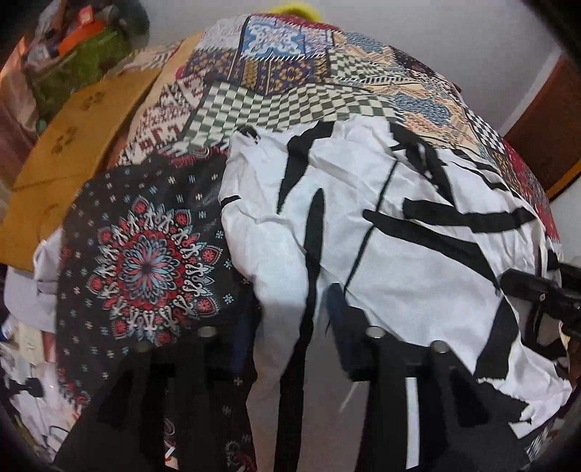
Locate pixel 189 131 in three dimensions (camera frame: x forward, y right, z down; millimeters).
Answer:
(241, -129, -130)

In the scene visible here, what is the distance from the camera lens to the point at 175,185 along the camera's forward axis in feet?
0.513

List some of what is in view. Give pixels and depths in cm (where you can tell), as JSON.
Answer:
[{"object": "patchwork bedspread", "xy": [283, 73], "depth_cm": 34.1}, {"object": "tan wooden board", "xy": [69, 145]}, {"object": "brown wooden door", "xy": [545, 134]}]

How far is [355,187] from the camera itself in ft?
0.398

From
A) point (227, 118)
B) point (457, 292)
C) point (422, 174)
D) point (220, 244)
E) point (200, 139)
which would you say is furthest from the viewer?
point (227, 118)

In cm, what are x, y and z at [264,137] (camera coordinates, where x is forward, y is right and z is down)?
(14.2, -1.8, -6.6)

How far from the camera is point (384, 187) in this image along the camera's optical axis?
0.386 feet

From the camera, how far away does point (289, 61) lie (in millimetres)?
344

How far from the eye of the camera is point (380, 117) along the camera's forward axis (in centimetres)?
22.1

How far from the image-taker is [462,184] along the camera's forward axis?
12.6 cm

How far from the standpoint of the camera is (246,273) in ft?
0.351

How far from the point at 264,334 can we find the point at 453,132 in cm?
31.3

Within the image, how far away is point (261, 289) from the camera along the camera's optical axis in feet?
0.339

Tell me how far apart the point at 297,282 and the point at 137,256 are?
10.9cm

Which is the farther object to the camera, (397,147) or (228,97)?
(228,97)

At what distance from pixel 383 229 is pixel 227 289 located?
0.103 m

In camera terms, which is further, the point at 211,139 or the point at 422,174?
the point at 211,139

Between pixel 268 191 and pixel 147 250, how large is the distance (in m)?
0.093
